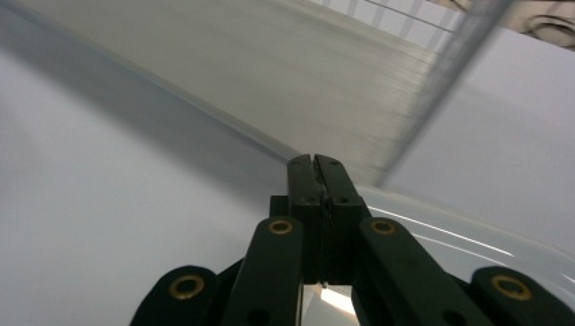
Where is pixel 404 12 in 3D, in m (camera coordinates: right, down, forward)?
(0.114, -0.144, 0.280)

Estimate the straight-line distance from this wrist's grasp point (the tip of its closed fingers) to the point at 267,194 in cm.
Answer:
7.9

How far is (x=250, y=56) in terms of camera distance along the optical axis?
0.231m

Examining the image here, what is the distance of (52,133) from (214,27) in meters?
0.146

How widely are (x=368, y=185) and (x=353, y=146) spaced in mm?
29

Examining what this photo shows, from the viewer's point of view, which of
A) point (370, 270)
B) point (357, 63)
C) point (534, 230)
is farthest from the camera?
point (357, 63)

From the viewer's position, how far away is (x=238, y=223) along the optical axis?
0.177 meters

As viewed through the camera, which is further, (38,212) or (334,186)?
(38,212)

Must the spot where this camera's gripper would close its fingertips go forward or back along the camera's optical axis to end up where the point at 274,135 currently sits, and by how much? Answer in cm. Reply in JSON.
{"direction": "forward", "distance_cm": 8.1}

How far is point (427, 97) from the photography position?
0.228 metres

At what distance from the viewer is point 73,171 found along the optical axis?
18.9 cm

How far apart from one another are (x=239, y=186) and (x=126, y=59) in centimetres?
13.6

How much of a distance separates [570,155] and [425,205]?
0.131 meters

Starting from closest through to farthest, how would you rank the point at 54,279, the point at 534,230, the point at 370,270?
the point at 370,270, the point at 54,279, the point at 534,230

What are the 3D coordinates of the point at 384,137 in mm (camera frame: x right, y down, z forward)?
(66, -17, 199)

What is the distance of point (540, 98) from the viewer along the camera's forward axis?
24.7 centimetres

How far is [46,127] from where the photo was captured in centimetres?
20.5

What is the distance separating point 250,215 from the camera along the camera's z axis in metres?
0.180

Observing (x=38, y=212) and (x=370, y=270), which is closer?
(x=370, y=270)

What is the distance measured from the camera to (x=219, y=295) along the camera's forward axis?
5.7 centimetres

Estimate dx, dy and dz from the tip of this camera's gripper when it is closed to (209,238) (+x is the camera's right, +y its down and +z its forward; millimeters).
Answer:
(-54, 35, 59)

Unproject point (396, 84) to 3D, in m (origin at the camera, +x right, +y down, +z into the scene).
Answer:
(0.085, -0.061, 0.227)

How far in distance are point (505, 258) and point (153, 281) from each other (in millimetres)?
199

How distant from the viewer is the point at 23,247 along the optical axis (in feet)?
0.535

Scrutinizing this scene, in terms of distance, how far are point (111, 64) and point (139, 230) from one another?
149 mm

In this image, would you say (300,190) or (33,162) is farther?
(33,162)

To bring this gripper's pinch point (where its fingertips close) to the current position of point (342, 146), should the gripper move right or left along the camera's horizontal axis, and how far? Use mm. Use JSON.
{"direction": "right", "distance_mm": 28}
